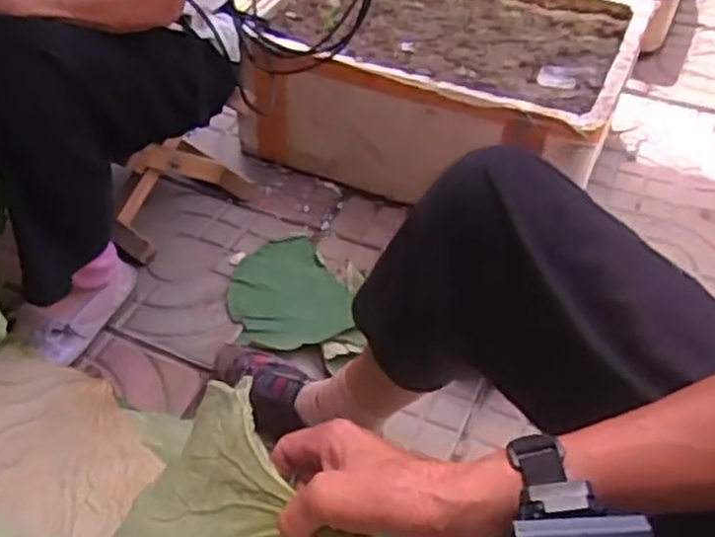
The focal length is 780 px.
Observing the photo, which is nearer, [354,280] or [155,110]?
[155,110]

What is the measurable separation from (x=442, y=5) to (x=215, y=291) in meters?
0.580

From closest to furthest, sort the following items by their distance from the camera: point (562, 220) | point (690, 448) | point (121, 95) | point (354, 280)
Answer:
point (690, 448) → point (562, 220) → point (121, 95) → point (354, 280)

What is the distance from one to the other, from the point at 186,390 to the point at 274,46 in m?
0.469

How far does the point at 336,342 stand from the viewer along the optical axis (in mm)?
982

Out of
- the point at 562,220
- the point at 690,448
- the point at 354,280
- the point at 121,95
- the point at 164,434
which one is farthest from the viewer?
the point at 354,280

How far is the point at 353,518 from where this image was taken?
417 millimetres

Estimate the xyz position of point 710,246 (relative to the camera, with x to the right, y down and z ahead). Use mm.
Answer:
(497, -30, 1164)

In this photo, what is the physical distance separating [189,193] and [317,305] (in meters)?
0.297

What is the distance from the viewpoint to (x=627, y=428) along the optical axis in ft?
1.382

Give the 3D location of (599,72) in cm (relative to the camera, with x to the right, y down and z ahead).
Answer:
(33.0, -26.9, 112.8)

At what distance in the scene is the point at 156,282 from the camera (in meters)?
1.055

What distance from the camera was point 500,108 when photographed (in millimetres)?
1044

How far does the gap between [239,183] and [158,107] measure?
32.8 cm

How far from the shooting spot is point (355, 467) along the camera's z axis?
0.433 metres

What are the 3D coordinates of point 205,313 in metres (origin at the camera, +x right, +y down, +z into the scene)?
(-0.206, 0.061, 1.037)

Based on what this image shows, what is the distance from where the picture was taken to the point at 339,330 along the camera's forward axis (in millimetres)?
1012

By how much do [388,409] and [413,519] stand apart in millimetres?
408

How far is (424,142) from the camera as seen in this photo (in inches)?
44.16

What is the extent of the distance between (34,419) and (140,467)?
0.133m

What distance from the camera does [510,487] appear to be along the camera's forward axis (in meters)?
0.412

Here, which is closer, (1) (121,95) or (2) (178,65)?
(1) (121,95)

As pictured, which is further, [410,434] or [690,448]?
[410,434]
